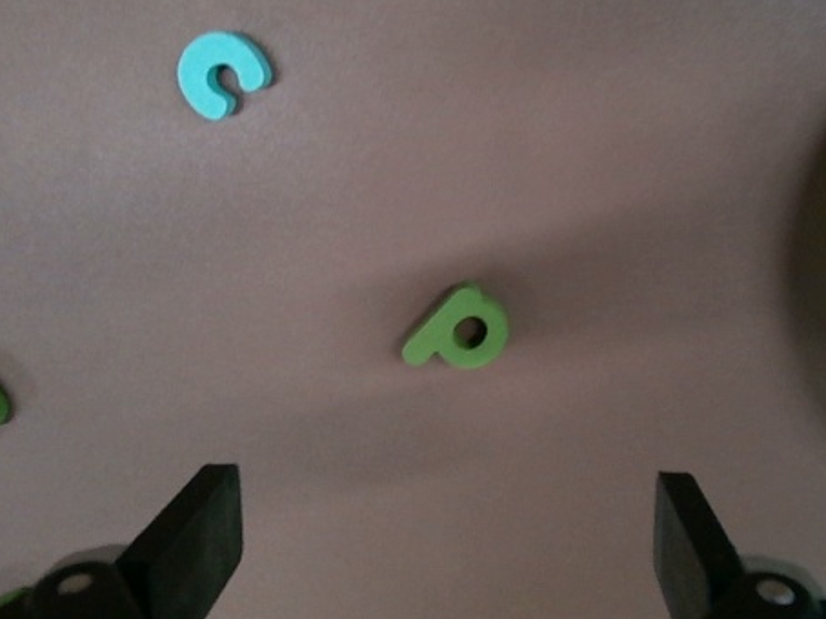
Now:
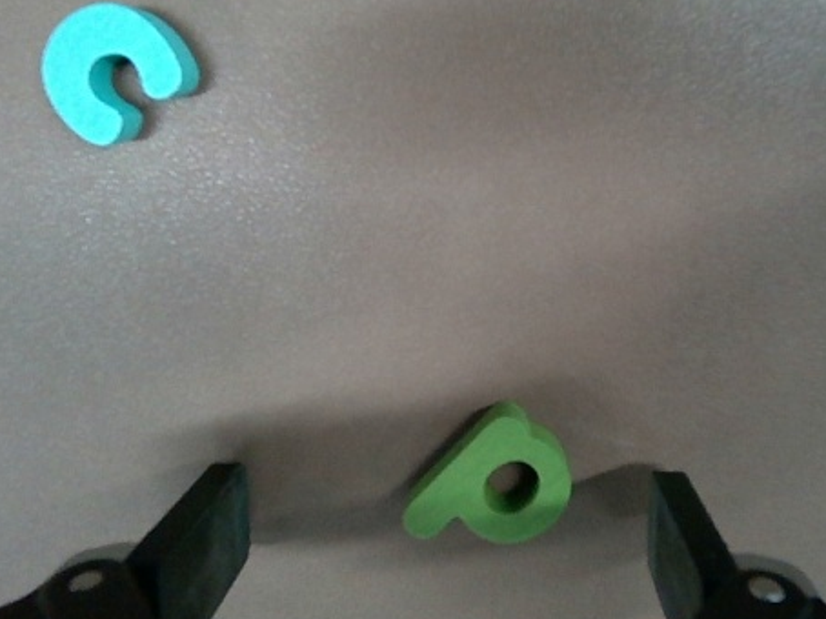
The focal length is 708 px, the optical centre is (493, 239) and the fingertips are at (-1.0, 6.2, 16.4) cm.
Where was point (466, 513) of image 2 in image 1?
[442, 349]
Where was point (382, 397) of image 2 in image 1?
[388, 278]
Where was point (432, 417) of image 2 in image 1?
[420, 291]
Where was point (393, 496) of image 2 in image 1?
[395, 340]
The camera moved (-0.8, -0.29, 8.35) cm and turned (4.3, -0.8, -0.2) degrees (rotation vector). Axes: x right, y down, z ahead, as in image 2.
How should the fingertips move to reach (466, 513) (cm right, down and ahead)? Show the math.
Same point in image 1: (442, 349)
Lens distortion: small
Without the rotation = (442, 349) rotated by (-4.3, 0.8, 0.2) degrees = (451, 404)
Shift in y = 404 - 513 = -109 px
Pixels from centre = 404 - 239 = 165 px
Depth = (focal length * move down - pixels from centre * move ahead) / shift = (708 * (-0.29) - 165 * 8.35) / (-109) = (-205.32 - 1377.75) / (-109) = -1583.07 / (-109) = 14.5 cm
Right of the camera = (x - centre x) * depth / focal length = (466 - 493) * 14.5 / 708 = -0.6 cm
Down from the camera = (y - centre y) * depth / focal length = (513 - 239) * 14.5 / 708 = 5.6 cm
From the fingertips = (right, down, depth) - fingertips = (-0.6, 5.6, 14.5) - (-1.0, 6.2, 16.4) = (0.4, -0.6, -1.9) cm
Is that point where the fingertips would close? yes
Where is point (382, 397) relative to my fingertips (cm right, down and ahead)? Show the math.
Same point in image 1: (388, 278)
Lens distortion: small
Without the rotation = (388, 278) rotated by (-4.3, 0.8, 0.2) degrees = (397, 331)
Shift in y = 331 - 397 = -66 px
Pixels from centre = 331 - 239 = 92 px
Depth = (focal length * move down - pixels from centre * move ahead) / shift = (708 * (-0.29) - 92 * 8.35) / (-66) = (-205.32 - 768.2) / (-66) = -973.52 / (-66) = 14.8 cm
Right of the camera = (x - centre x) * depth / focal length = (382 - 493) * 14.8 / 708 = -2.3 cm
Down from the camera = (y - centre y) * depth / focal length = (397 - 239) * 14.8 / 708 = 3.3 cm
From the fingertips = (right, down, depth) - fingertips = (-2.3, 3.3, 14.8) - (-1.0, 6.2, 16.4) = (-1.3, -2.9, -1.6) cm
Is that point where the fingertips would close? no
